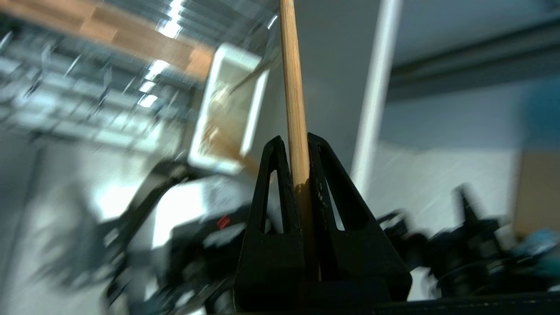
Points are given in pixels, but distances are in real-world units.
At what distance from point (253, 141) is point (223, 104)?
0.08 m

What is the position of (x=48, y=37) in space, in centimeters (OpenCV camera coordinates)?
(-29.0, -15.5, 35.1)

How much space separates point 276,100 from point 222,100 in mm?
92

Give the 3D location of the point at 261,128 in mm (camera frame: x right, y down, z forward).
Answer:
(-24, -45, 386)

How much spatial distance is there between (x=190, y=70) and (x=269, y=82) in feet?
0.36

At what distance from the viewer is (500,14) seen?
0.51m

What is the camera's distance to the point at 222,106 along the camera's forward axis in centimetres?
41.5

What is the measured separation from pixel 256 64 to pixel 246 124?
0.316 ft

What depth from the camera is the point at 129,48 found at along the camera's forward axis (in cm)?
35.2

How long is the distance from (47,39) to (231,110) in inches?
9.69

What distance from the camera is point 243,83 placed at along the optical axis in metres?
0.43

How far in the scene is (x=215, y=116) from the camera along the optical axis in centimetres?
40.8

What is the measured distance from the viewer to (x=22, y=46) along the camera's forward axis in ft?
1.16

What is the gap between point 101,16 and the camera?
336mm

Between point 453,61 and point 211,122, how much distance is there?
1.815 ft

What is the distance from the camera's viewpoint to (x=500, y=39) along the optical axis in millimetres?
529

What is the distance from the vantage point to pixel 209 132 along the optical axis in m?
0.39

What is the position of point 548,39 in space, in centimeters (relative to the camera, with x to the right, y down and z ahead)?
(46.0, -20.7, 47.5)
